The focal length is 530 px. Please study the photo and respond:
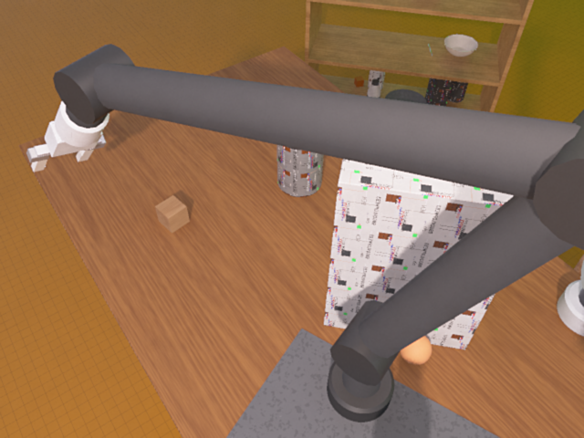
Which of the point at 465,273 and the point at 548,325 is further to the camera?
the point at 548,325

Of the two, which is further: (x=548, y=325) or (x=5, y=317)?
(x=5, y=317)

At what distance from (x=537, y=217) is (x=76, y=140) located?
20.65 inches

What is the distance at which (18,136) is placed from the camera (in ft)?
6.990

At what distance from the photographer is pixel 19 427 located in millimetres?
1369

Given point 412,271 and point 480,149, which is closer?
point 480,149

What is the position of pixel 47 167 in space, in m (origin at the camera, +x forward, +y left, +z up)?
(0.910, 0.419, 0.089)

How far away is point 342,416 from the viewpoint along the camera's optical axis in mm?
624

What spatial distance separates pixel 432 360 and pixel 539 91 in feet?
6.751

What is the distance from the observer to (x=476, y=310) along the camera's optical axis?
0.619 metres

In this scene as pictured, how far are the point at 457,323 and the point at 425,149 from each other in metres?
0.385

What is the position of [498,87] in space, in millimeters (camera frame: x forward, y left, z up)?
(1961, -766, 488)

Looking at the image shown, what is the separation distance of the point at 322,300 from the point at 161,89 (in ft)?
1.271

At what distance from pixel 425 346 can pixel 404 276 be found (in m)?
0.111

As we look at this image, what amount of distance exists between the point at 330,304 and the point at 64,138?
384 mm

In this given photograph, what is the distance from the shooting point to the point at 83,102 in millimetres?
533

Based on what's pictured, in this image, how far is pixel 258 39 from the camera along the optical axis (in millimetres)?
2630

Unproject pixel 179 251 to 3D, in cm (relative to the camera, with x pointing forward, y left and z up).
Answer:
(79.2, 16.9, -4.8)

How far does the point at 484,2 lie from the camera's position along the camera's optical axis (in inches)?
72.79

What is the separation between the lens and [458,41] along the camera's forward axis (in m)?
2.103

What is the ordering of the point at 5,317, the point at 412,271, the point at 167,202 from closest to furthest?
the point at 412,271 < the point at 167,202 < the point at 5,317

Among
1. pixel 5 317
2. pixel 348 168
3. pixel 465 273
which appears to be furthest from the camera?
pixel 5 317

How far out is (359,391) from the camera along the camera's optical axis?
1.953 feet
